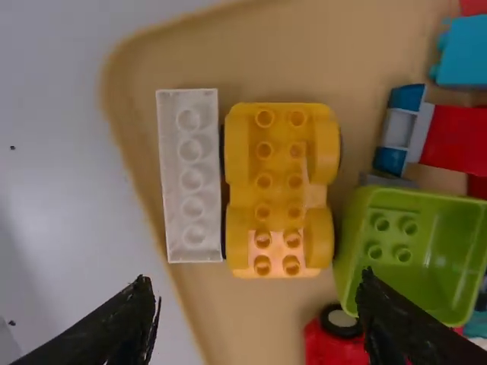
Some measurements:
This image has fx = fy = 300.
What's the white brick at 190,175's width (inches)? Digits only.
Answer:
1.3
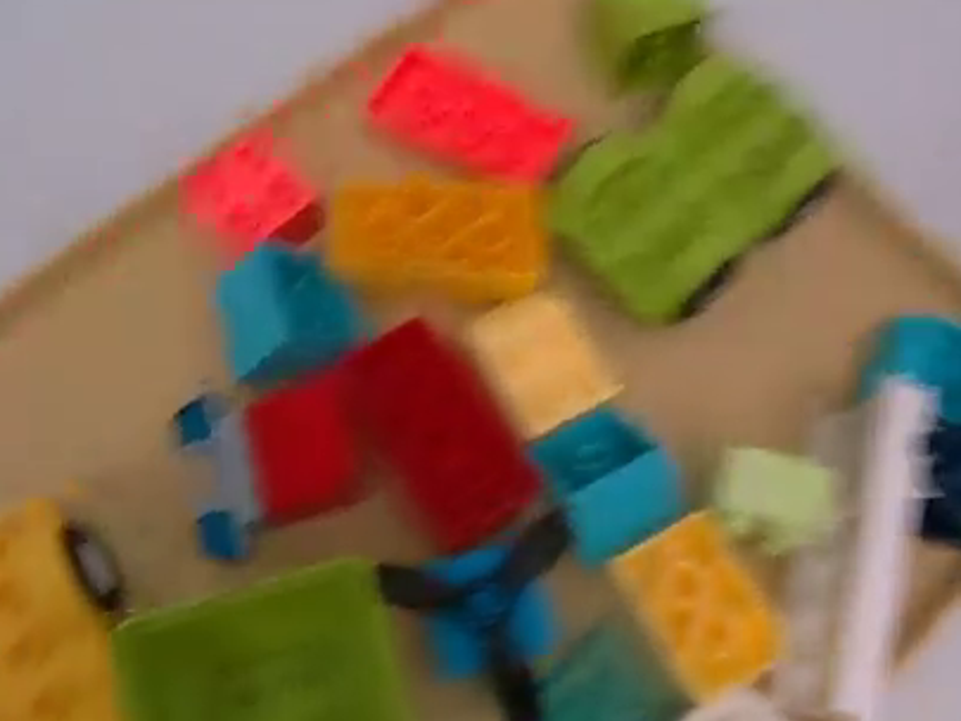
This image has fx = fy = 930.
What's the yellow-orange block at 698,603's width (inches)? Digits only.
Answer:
1.4
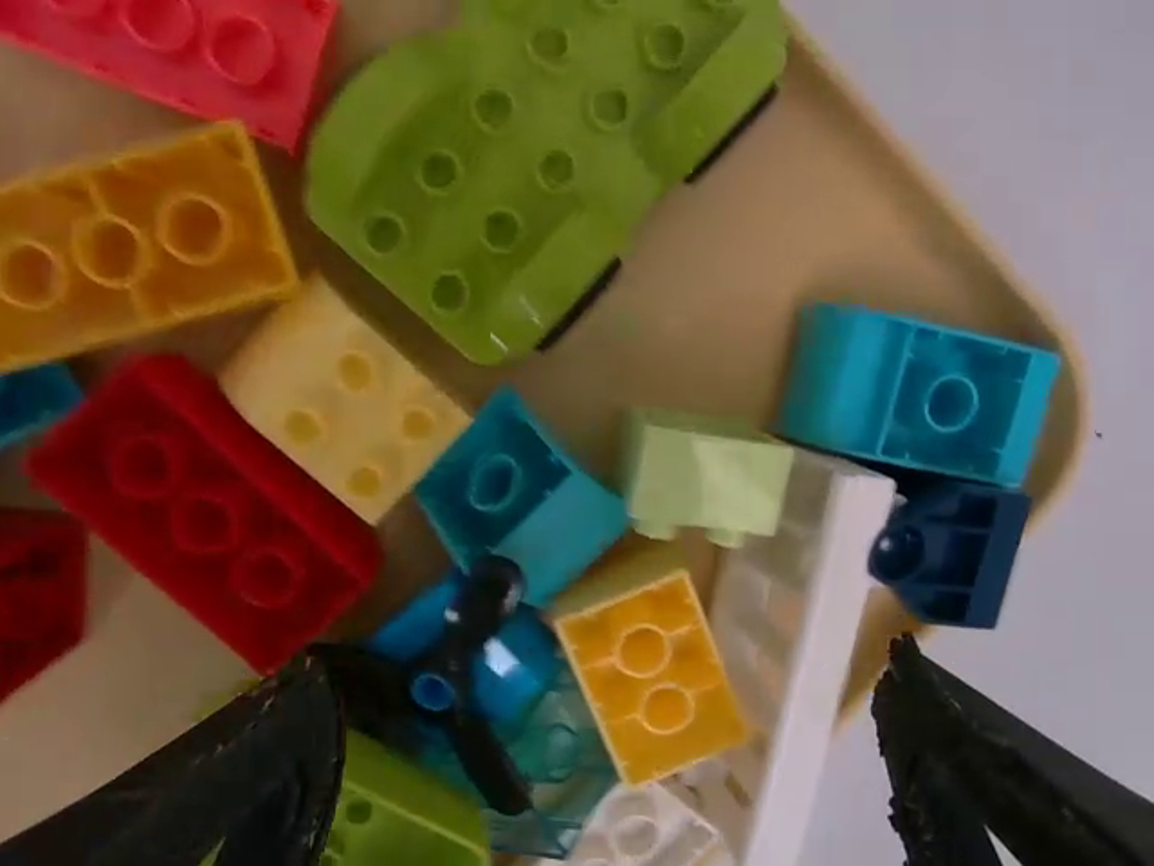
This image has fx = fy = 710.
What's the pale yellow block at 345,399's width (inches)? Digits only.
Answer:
1.2
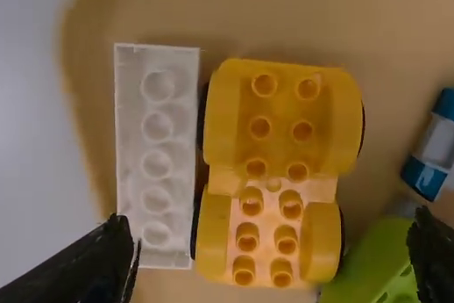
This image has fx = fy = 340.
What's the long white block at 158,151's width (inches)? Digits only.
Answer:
1.3
